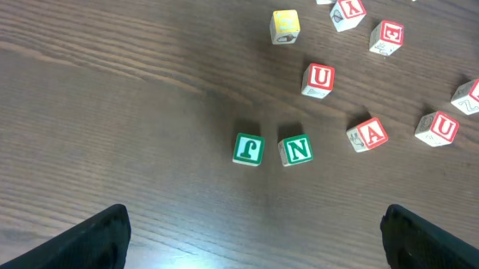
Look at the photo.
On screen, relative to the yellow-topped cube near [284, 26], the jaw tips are lower.
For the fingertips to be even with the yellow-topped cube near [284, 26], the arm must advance 288 mm.
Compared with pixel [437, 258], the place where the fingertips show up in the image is higher.
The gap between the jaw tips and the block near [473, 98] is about 375 mm.
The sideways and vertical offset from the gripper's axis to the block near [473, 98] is 274 mm right and 51 mm down.
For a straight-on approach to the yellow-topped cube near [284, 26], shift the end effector 38 mm right and 28 mm up.
